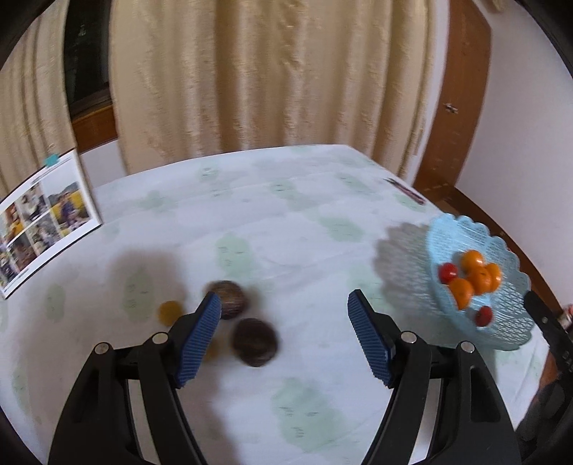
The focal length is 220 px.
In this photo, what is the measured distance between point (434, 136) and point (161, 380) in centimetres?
173.2

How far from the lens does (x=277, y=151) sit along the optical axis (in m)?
0.46

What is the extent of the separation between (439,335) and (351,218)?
0.675 ft

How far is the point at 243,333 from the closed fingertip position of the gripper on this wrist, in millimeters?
61

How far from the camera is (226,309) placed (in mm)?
186

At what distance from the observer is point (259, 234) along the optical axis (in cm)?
28.2

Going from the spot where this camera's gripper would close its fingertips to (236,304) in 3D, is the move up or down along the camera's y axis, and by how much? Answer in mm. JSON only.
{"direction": "down", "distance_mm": 27}

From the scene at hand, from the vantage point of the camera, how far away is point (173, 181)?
1.193 ft

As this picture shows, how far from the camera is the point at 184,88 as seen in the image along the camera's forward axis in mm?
404

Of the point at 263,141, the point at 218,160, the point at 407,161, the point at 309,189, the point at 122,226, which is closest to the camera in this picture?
the point at 122,226

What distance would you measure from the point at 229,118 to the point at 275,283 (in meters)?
0.53

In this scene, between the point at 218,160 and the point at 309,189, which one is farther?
the point at 218,160

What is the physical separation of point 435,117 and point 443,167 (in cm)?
63.5

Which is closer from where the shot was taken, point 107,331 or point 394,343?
point 394,343

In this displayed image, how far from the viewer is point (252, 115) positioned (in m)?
0.64

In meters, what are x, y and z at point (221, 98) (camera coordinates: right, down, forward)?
(-0.187, -0.413, 0.547)

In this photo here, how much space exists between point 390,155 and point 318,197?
720 millimetres

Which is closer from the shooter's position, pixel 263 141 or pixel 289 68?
pixel 289 68

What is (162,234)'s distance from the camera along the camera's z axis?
0.27m

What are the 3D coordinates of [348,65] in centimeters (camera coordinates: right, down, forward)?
(21.5, -56.9, 54.9)

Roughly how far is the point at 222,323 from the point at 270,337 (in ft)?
0.18

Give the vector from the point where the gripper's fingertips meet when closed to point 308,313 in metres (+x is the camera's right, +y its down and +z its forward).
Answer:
(0.024, 0.041, 0.074)

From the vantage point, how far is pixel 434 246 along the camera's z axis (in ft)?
0.79

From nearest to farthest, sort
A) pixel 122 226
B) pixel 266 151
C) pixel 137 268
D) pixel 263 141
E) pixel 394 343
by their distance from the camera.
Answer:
pixel 394 343 < pixel 137 268 < pixel 122 226 < pixel 266 151 < pixel 263 141

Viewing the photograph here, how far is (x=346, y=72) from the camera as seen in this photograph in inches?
22.42

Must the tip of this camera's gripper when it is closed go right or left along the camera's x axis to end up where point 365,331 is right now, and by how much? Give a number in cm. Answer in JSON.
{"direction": "right", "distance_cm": 3.6}

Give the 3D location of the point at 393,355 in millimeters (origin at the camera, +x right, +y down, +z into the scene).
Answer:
(40, 44, 65)
